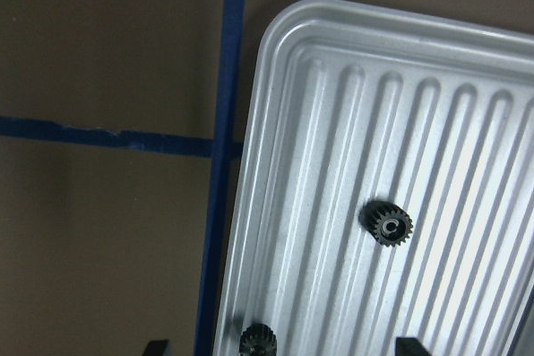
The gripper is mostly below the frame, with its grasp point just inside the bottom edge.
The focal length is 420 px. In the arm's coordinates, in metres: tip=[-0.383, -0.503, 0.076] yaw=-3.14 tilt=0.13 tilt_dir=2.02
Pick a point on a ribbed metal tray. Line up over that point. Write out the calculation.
Ribbed metal tray: at (321, 96)
Spot straight below the gripper: (263, 272)
Offset right in the picture ≈ 0.030 m
Offset up in the picture ≈ 0.097 m
Picture right, in the arm's axes = (cos(yaw), sin(yaw)) = (cos(-3.14), sin(-3.14)) = (-1.000, -0.002)
Picture up, in the arm's axes = (-sin(yaw), cos(yaw)) = (0.002, -1.000)
Move = offset right × picture right + offset up × picture up = 0.030 × (-1.000, -0.002) + 0.097 × (0.002, -1.000) = (-0.030, -0.097) m
Target = tip + move = (-0.383, -0.503) + (-0.030, -0.097) = (-0.413, -0.600) m
Length of the move = √((-0.030)² + (-0.097)²) = 0.102 m
Lined up before moving (within 0.02 m)? 0.102 ≥ 0.02, so no
